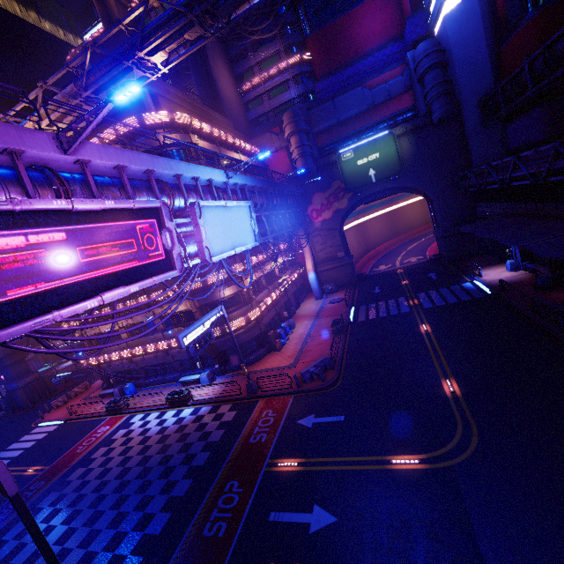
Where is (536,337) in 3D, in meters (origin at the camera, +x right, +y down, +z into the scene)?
(15.58, 3.43, 17.28)

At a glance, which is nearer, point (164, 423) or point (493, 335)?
point (493, 335)

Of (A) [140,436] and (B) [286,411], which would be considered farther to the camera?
(A) [140,436]

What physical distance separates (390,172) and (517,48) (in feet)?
49.5

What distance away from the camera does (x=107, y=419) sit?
26109mm

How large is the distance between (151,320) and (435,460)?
13.3 metres

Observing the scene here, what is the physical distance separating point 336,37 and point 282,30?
27.9 feet

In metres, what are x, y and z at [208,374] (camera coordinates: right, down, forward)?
(-6.76, 8.54, 25.91)

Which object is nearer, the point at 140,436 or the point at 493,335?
the point at 493,335

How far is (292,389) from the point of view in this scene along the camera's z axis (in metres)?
20.5

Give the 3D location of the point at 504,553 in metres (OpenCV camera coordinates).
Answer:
(6.60, 8.07, 8.37)

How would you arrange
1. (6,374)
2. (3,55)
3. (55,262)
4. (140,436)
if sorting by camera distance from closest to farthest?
(55,262) → (140,436) → (6,374) → (3,55)

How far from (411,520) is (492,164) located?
27.2 m

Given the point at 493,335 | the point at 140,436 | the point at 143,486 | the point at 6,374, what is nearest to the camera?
the point at 143,486

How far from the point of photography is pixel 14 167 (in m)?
7.78

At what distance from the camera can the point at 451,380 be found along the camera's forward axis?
16156 mm

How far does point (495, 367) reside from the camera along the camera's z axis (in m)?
16.0

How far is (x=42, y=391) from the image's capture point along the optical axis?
3897cm

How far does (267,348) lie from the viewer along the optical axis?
28062mm

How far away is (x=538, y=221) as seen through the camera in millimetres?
20078

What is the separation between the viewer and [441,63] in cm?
3089

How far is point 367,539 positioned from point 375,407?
6.87 metres

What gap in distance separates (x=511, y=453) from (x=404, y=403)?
5086mm
